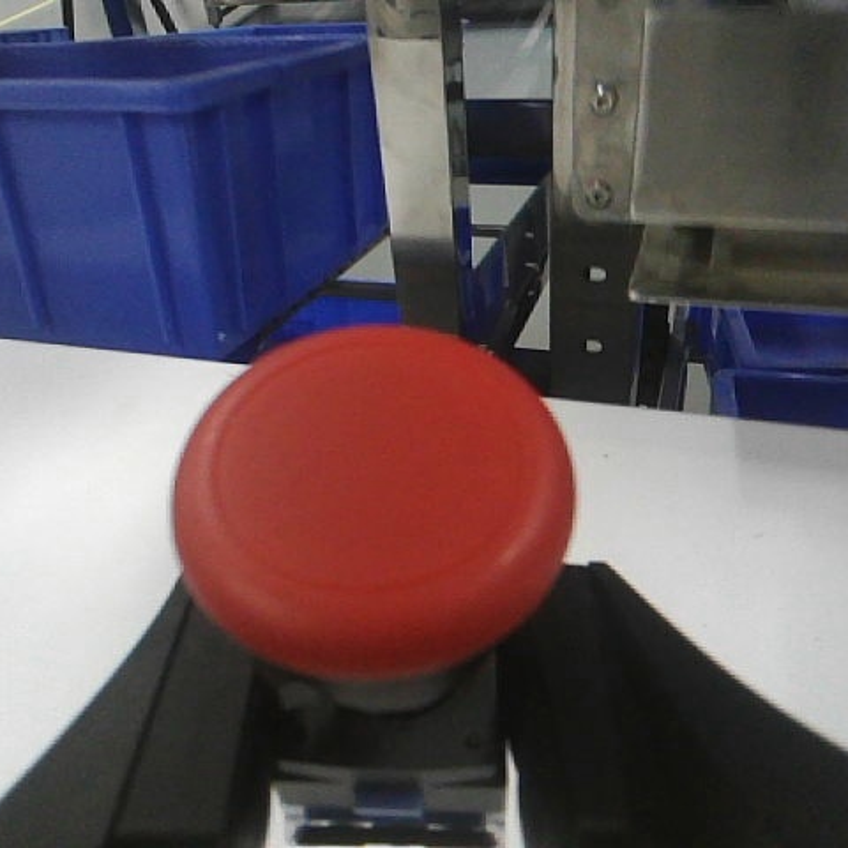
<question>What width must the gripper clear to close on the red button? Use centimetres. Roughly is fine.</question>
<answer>~4 centimetres</answer>
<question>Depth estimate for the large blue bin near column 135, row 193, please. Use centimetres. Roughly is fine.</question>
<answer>~50 centimetres</answer>
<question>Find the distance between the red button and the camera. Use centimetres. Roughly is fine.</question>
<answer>~8 centimetres</answer>
